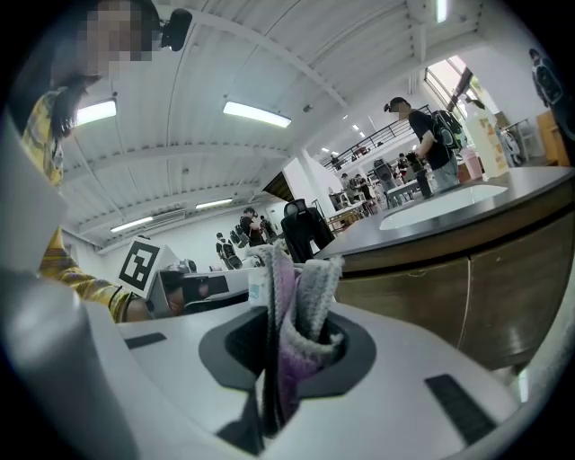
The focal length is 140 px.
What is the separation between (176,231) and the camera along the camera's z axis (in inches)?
130.74

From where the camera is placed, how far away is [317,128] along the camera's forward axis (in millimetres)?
2593

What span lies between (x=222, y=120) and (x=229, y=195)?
2571 mm

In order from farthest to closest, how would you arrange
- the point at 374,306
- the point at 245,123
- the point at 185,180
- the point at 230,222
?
the point at 230,222, the point at 185,180, the point at 245,123, the point at 374,306

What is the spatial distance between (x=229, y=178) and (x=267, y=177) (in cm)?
117.9

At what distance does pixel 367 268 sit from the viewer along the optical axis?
317 millimetres

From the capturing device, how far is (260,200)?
4891 mm

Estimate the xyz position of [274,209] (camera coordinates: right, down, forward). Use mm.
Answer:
(-565, -745, 4840)

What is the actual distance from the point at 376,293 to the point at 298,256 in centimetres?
111.8

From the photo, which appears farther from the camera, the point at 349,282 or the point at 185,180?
the point at 185,180

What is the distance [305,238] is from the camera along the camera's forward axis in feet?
4.891

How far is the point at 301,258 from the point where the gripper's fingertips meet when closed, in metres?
1.349

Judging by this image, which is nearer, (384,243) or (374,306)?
(384,243)

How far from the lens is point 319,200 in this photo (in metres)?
3.216

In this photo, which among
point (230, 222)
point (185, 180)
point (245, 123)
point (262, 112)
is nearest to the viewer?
point (262, 112)

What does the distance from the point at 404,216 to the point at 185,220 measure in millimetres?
4690

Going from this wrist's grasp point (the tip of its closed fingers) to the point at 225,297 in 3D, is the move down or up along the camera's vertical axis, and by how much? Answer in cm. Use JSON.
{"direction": "down", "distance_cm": 2.6}

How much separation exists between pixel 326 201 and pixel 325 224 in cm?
167.9

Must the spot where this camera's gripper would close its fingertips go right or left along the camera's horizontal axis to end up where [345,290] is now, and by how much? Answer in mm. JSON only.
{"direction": "right", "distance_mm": 176}

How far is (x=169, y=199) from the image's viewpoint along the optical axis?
8.921 ft

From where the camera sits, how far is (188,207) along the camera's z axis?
3481 millimetres

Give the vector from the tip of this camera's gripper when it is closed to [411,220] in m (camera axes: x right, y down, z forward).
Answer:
(0.392, -0.085, 0.242)

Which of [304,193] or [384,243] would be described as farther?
[304,193]

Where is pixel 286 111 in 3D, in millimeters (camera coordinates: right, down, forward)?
(-74, -2184, 2031)

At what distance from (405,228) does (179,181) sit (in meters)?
3.753

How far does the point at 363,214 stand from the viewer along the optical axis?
2.709 m

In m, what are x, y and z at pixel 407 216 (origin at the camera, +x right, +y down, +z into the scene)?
(0.425, -0.052, 0.401)
